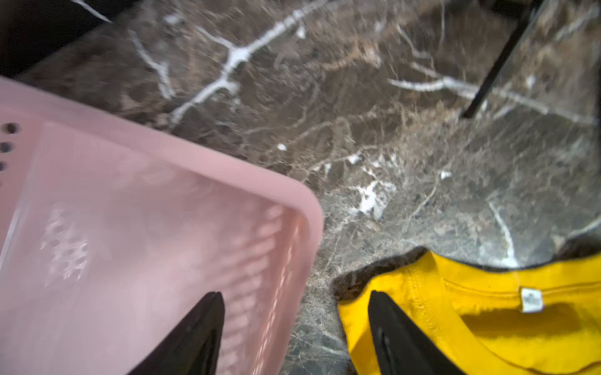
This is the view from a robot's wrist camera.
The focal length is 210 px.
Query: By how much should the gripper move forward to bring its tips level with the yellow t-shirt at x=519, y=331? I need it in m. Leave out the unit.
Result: 0.028
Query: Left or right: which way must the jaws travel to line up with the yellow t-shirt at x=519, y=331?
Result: right
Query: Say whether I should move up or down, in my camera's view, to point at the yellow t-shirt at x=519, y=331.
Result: down
